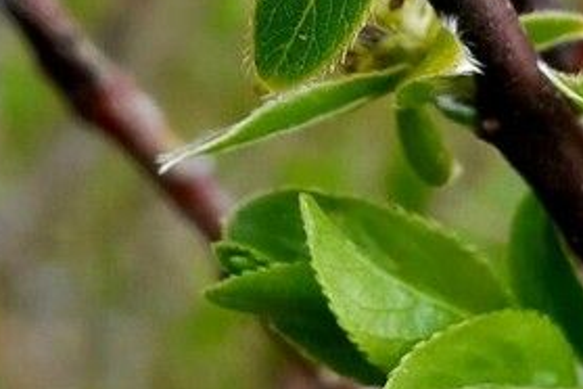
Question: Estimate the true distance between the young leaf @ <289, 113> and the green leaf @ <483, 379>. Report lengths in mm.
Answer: Roughly 18 mm.

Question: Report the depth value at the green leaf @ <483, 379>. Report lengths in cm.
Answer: Maybe 14.0 cm.

